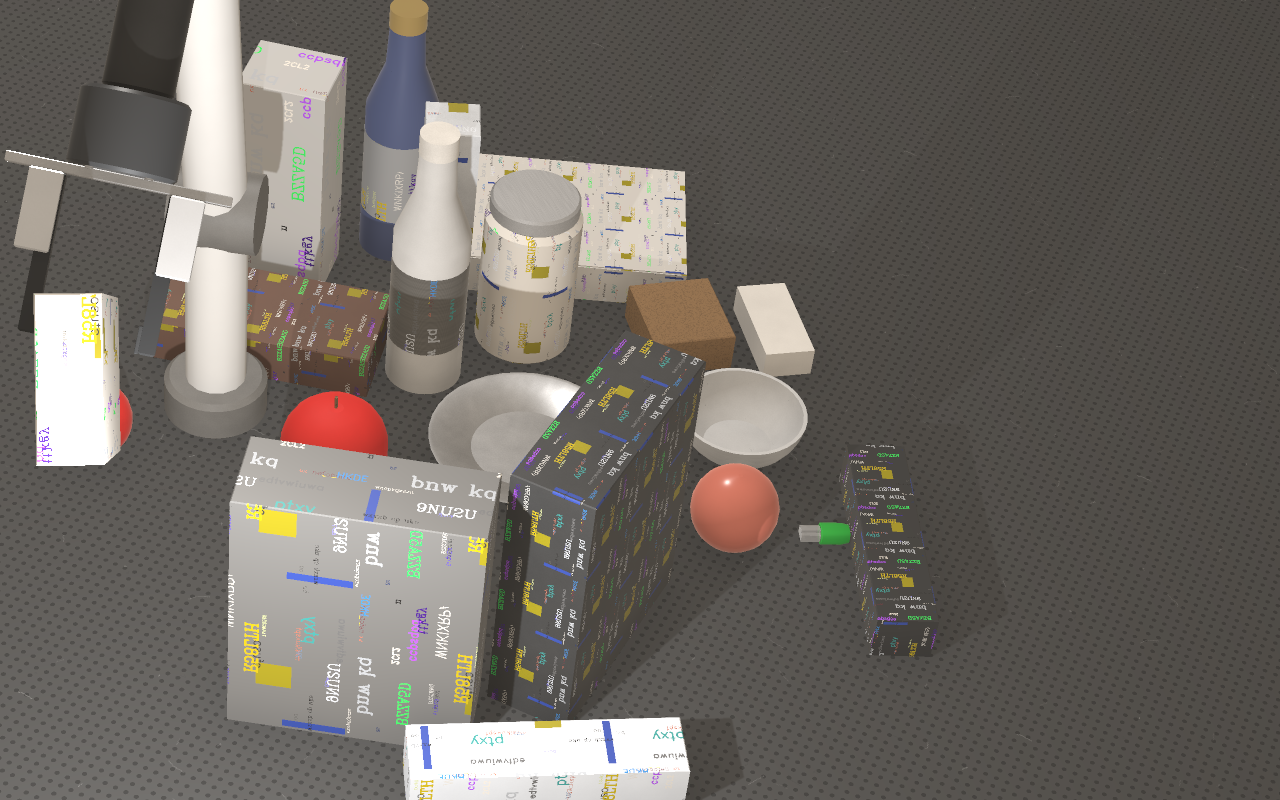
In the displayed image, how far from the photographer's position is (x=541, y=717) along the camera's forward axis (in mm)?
1874

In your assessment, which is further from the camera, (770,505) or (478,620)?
(770,505)

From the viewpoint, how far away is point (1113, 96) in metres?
2.54

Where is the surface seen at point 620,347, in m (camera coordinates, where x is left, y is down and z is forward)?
(0.013, -0.036, 1.854)

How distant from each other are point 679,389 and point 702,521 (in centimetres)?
19.0

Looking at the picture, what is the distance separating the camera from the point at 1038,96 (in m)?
2.53

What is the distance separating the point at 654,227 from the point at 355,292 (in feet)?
0.89

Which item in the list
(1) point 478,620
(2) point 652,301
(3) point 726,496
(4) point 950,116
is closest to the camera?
(1) point 478,620

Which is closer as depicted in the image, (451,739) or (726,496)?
(451,739)

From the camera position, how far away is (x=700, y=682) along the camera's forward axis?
1.92 m

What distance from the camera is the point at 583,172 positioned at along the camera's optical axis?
230.2 cm

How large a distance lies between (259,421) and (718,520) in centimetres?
36.7

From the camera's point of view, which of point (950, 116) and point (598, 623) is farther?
point (950, 116)

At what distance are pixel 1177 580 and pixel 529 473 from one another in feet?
1.89

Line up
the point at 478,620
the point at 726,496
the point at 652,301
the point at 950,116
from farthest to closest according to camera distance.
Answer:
the point at 950,116 → the point at 652,301 → the point at 726,496 → the point at 478,620

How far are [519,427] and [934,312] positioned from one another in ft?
1.29

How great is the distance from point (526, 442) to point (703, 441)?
0.456 ft

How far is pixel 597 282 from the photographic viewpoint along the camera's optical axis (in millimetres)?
2217

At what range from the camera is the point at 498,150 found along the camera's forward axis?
2371 millimetres

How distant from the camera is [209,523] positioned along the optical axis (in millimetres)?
1986

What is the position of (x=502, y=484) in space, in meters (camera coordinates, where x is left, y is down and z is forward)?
(0.104, 0.064, 2.040)

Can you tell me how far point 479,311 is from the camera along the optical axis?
2.15m

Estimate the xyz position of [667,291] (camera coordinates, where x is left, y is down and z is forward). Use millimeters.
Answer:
(-22, -88, 2195)
